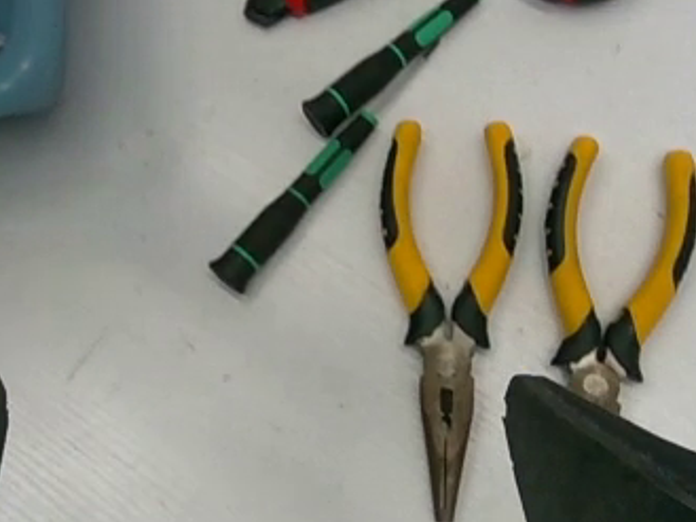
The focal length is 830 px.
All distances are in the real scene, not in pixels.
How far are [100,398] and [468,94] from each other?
0.688ft

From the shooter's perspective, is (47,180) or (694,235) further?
(47,180)

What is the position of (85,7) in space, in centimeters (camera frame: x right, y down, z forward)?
(-13.2, -12.8, 40.7)

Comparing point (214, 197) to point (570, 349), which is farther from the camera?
point (214, 197)

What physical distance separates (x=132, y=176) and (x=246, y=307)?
0.08 meters

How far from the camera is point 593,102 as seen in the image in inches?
14.66

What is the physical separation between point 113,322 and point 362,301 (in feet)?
0.36

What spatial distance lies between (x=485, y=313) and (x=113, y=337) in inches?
6.24

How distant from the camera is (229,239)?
366 millimetres

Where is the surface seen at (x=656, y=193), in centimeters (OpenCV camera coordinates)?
(12.7, -2.8, 35.9)

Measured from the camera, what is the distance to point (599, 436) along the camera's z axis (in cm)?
11.3

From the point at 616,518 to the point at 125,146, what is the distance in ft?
1.05

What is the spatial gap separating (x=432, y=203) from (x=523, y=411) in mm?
227

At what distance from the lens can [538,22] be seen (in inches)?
15.19

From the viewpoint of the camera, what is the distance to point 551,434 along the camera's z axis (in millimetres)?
129

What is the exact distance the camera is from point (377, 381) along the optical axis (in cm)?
34.3

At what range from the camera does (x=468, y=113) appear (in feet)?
1.23

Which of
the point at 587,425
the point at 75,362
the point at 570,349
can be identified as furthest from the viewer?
the point at 75,362

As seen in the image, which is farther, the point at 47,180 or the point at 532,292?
the point at 47,180

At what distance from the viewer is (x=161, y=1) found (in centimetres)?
40.4

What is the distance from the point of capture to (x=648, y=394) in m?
0.34

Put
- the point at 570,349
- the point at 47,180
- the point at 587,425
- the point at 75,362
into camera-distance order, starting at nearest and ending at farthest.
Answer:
1. the point at 587,425
2. the point at 570,349
3. the point at 75,362
4. the point at 47,180

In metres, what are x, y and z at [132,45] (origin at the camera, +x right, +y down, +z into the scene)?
(-0.105, -0.105, 0.398)
